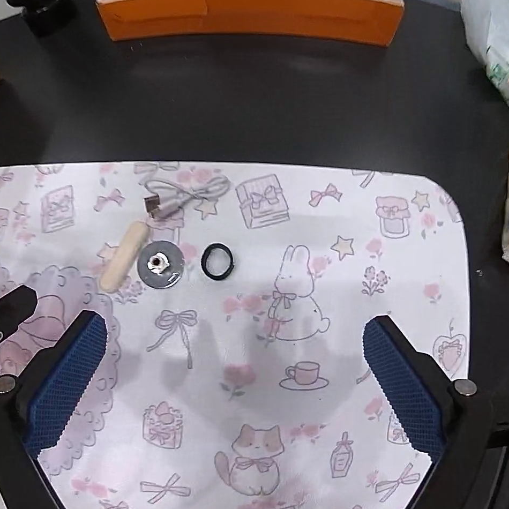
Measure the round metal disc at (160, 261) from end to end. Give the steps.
True size: about 3.8 cm
Endpoints: (160, 240), (160, 288)
Size in the image = 288 - 240 = 48 px
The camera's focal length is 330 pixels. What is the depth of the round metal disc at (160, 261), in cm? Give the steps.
Depth = focal length * true size / size in the image = 330 * 3.8 / 48 = 26.1 cm
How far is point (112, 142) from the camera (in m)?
0.30
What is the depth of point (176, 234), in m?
0.26
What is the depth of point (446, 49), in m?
0.33
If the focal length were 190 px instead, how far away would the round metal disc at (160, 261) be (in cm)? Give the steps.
Depth = focal length * true size / size in the image = 190 * 3.8 / 48 = 15.0 cm
